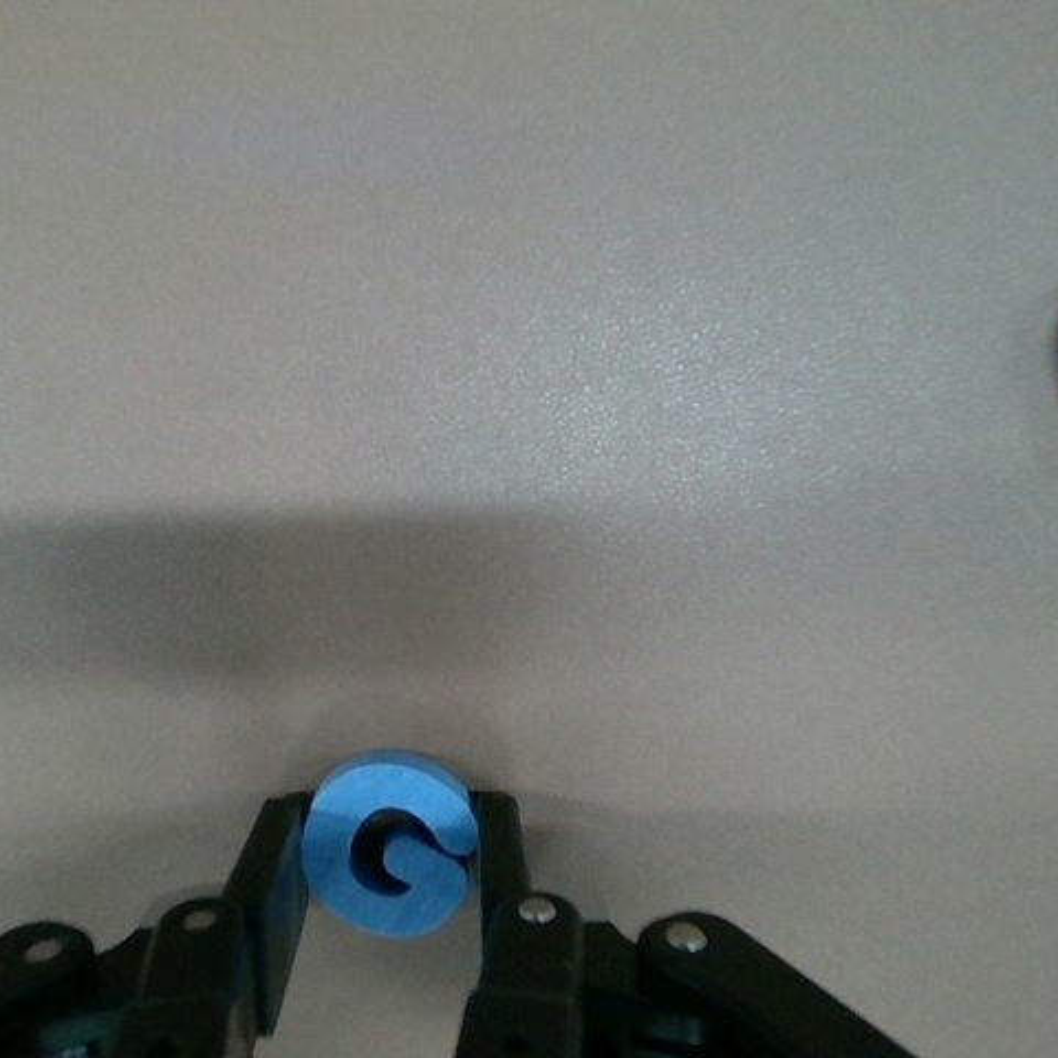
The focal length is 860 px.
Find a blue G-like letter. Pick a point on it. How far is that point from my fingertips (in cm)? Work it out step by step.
Where the fingertips would meet: pixel (389, 843), depth ~ 16.4 cm
Blue G-like letter: pixel (389, 847), depth ~ 14.6 cm
Ahead = object depth - fingertip depth = 14.6 - 16.4 = -1.8 cm
Right of the fingertips ~ 0.1 cm
Down from the fingertips ~ -0.6 cm
Total distance = sqrt(ahead**2 + right**2 + down**2) = sqrt((-1.8)**2 + 0.1**2 + (-0.6)**2) = 1.9 cm
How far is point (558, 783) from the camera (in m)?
0.153
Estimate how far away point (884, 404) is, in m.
0.150
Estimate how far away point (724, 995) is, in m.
0.098
